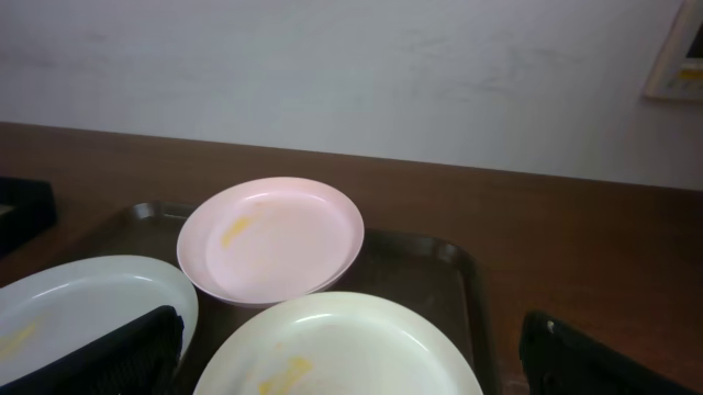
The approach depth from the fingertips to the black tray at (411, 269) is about 231mm.
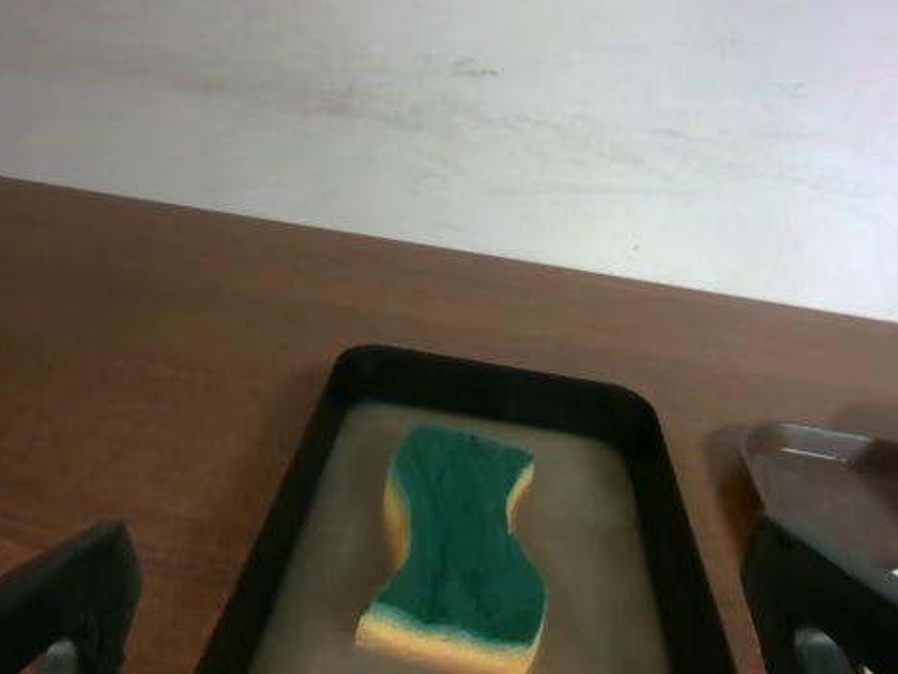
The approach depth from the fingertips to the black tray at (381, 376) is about 255mm.
